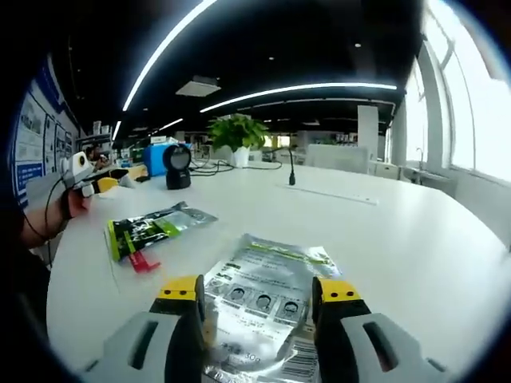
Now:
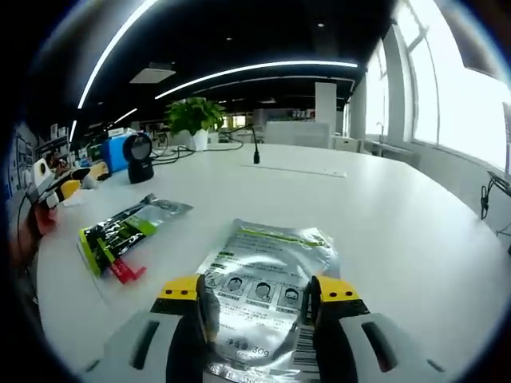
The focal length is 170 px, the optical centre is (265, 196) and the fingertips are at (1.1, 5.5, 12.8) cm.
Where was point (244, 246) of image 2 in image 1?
[251, 261]
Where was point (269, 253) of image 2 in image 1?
[274, 268]
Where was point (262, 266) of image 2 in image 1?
[266, 279]
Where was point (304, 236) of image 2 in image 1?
[310, 254]
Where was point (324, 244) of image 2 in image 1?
[329, 263]
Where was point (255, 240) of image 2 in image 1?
[262, 255]
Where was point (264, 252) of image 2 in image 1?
[269, 267]
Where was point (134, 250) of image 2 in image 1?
[154, 246]
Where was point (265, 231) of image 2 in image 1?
[273, 248]
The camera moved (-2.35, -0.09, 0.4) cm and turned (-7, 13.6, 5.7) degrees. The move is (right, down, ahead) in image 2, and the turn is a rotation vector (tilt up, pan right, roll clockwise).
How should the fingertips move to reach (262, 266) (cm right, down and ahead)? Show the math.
In image 1: (266, 279)
Lens distortion: small
With the camera's turn undone = (266, 279) rotated by (7, -13.6, -5.7) degrees = (233, 257)
Disparity in x = 233 - 262 = -29 px
Pixels from centre = 233 - 265 = -32 px
Depth = (focal length * move right - pixels from centre * move ahead) / disparity = (170 * (-2.35) - (-32) * 0.4) / (-29) = (-399.5 - (-12.8)) / (-29) = -386.7 / (-29) = 13.3 cm
Right of the camera ~ -0.3 cm
Down from the camera ~ 5.8 cm
Offset = (right, down, depth) - fingertips = (-0.3, 5.8, 13.3) - (1.1, 5.5, 12.8) = (-1.4, 0.3, 0.5) cm
Between the fingers? maybe
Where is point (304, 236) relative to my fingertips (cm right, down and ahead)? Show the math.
In image 1: (310, 254)
Lens distortion: too large to triangulate
Estimated depth ~ 17.1 cm
Right of the camera ~ 4.1 cm
Down from the camera ~ 4.2 cm
Offset = (right, down, depth) - fingertips = (4.1, 4.2, 17.1) - (1.1, 5.5, 12.8) = (3.0, -1.3, 4.3) cm
Between the fingers? no
